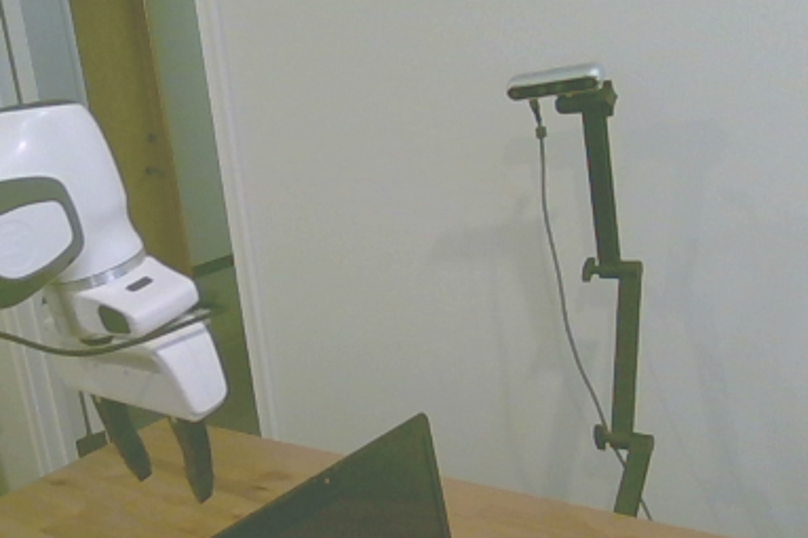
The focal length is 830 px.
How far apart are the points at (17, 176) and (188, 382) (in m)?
0.190
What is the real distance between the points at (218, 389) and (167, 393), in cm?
4.2
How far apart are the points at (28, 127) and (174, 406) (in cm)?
23.4
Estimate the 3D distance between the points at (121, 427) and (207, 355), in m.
0.161
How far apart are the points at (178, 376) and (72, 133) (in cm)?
19.3
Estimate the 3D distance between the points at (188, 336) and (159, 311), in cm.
3.1
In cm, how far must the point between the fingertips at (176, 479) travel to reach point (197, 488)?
5.0
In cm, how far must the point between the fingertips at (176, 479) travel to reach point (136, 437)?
5.5
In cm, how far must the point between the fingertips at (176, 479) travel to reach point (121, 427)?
6.9
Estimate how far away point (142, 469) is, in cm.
77.1
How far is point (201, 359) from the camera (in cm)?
63.1
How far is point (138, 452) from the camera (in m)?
0.766
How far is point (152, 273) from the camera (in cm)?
65.1
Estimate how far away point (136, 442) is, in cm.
76.3
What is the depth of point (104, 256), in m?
0.629
